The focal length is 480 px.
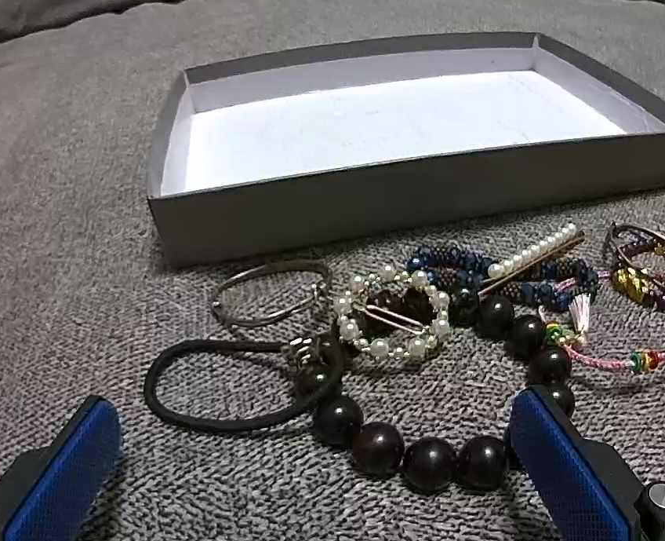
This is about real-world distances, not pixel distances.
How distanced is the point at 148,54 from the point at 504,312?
0.475 metres

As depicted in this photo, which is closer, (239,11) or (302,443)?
(302,443)

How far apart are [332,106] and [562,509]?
294 millimetres

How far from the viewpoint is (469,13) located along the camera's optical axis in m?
0.534

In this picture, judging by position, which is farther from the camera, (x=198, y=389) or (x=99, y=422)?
(x=198, y=389)

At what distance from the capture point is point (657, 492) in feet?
0.211

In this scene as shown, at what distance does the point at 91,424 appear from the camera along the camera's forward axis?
0.098m

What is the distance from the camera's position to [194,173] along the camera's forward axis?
265 mm

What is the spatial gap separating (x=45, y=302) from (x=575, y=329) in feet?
0.698

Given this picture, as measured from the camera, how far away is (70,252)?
0.212 meters

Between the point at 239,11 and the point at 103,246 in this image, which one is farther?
the point at 239,11

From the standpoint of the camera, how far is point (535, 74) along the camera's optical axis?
359mm

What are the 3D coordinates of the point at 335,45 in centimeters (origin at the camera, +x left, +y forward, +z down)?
(-0.3, 33.0, -16.5)

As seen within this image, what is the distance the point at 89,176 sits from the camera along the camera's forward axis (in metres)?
0.274

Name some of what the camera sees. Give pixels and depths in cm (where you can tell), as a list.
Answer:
- wide bed (1, 230): 23.5 cm
- shallow grey box (416, 196): 19.6 cm
- black hair tie (229, 387)
- dark bead bracelet (416, 448)
- pearl ring brooch (394, 319)
- pink braided cord (643, 350)

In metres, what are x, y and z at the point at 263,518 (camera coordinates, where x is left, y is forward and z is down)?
(0.017, 0.111, 0.063)

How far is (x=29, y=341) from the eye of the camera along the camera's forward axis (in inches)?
6.36

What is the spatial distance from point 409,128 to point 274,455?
0.735ft
